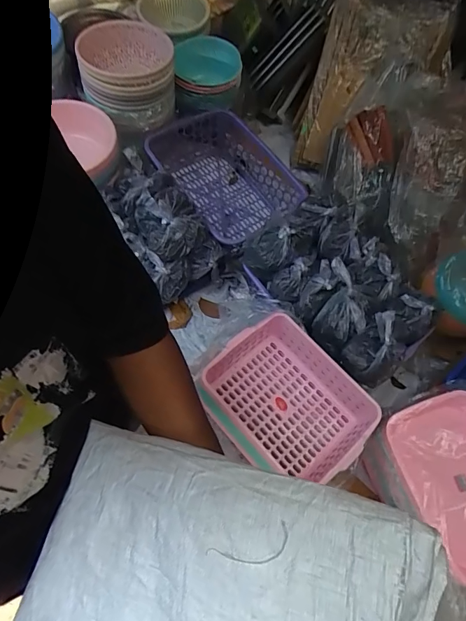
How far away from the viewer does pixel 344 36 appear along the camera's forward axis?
3.441 feet

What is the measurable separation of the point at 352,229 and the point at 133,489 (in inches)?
29.83

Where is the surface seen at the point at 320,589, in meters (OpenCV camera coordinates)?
(0.070, 0.225, 0.319)

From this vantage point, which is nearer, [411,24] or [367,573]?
[367,573]

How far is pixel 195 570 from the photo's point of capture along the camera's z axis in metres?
0.342

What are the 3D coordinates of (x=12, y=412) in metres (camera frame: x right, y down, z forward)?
(-0.158, 0.073, 0.284)

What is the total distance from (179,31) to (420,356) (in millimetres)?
1247

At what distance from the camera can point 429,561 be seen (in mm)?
310

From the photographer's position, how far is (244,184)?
1.230 meters

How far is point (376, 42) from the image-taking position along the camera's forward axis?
104.8 cm

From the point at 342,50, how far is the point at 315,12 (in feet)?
0.491

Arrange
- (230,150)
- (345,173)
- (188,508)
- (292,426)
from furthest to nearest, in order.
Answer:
(230,150)
(345,173)
(292,426)
(188,508)

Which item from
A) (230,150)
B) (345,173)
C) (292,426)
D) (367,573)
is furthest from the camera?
(230,150)

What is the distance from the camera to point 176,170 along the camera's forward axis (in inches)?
47.46

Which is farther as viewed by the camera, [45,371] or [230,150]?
[230,150]

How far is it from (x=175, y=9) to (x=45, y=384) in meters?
1.397

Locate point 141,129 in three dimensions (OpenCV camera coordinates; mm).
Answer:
(-244, -484, 1060)

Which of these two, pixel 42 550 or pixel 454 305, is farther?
pixel 454 305

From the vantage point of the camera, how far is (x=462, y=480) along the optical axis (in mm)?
765

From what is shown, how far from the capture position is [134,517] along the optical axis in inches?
14.73

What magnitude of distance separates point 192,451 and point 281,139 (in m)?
1.152

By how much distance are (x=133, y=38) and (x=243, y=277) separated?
2.295 feet

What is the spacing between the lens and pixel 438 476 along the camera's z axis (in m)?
0.723
